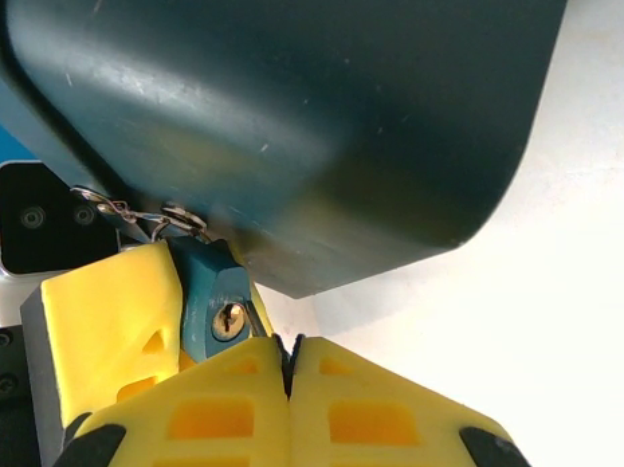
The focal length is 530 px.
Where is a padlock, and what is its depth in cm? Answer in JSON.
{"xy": [215, 289], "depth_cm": 10.8}
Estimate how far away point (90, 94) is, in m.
0.070
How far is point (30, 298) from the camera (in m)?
0.138
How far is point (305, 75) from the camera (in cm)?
6.0
